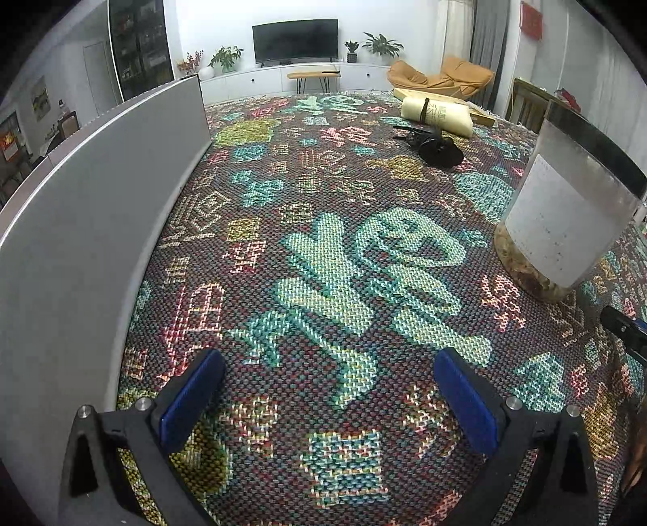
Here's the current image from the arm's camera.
Input: Which is closer to the camera if you compare the surface at (x=320, y=270) and the surface at (x=221, y=149)?
Output: surface at (x=320, y=270)
Input: Give me the depth of the surface at (x=233, y=130). Report lengths in centimetres. Leave out the unit.
Output: 31.9
Input: Where along the depth axis is the surface at (x=276, y=149), counting from the camera in centimetres? Leave out the unit.
Output: 26.5
Input: distance from camera to the surface at (x=417, y=471) in centimetres? Leave out the unit.
Output: 9.1
Input: Looking at this photo, what's the depth of the surface at (x=393, y=463) in centimetres? Leave out the unit.
Output: 9.4
